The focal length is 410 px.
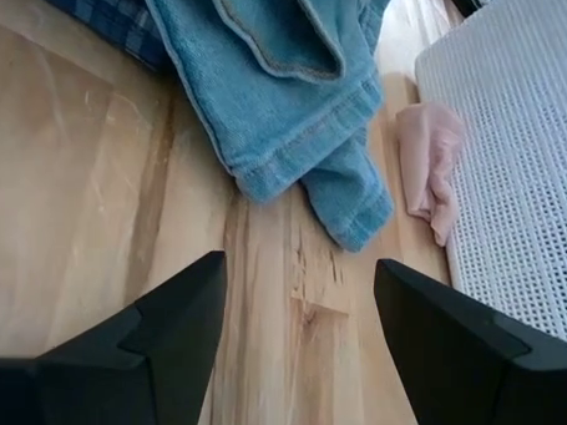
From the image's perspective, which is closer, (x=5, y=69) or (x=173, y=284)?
(x=173, y=284)

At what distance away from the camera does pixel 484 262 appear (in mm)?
251

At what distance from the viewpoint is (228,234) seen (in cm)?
15.3

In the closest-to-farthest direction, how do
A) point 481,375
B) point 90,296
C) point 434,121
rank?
point 481,375 → point 90,296 → point 434,121

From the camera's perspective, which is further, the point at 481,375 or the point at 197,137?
the point at 197,137

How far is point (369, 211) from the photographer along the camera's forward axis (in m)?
0.196

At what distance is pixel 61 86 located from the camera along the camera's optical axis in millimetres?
124

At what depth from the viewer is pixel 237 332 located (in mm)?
141

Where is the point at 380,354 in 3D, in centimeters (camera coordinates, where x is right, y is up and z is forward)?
(4.6, -6.8, 19.5)

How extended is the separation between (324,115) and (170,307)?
112mm

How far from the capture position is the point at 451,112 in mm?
293

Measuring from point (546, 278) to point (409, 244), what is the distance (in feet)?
0.238

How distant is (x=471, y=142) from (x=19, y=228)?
0.274 m

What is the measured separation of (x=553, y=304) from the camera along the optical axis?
217 millimetres

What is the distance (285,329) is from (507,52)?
250 millimetres

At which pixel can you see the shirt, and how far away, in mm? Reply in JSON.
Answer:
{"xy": [277, 75], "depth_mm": 148}

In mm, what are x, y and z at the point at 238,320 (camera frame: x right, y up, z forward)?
(-16, -39, 143)

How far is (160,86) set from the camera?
15.4 cm
